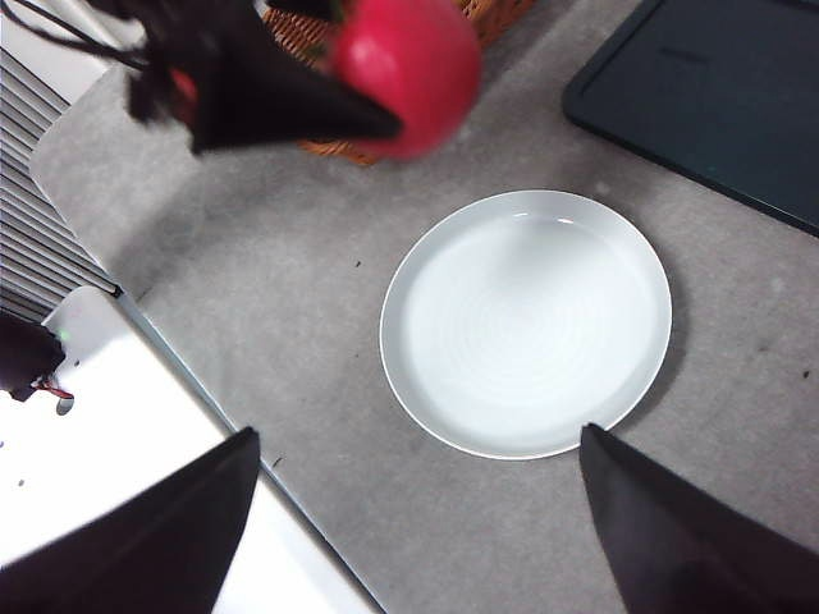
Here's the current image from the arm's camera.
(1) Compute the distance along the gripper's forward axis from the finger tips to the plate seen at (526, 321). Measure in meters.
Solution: About 0.245 m
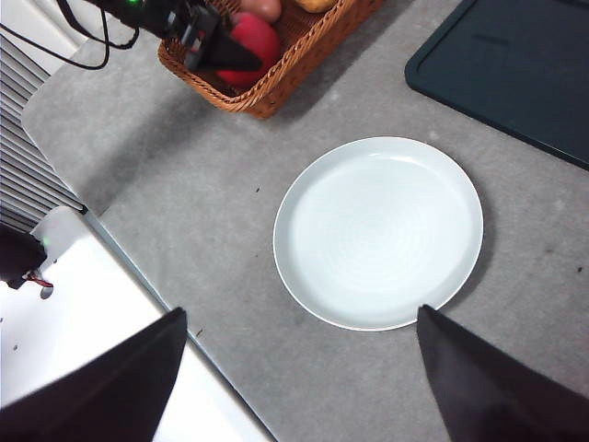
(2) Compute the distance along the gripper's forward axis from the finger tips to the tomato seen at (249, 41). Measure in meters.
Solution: About 0.384 m
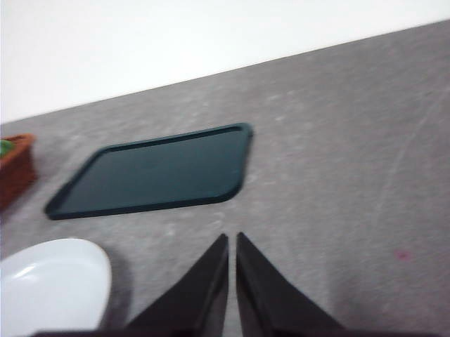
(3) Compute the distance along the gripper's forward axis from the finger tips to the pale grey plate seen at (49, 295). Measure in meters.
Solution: About 0.124 m
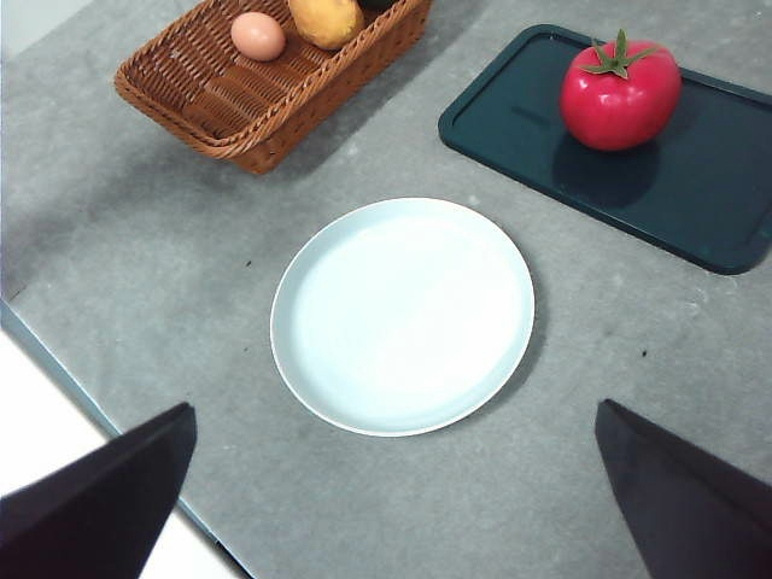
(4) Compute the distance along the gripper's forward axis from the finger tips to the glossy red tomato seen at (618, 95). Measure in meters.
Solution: About 0.293 m
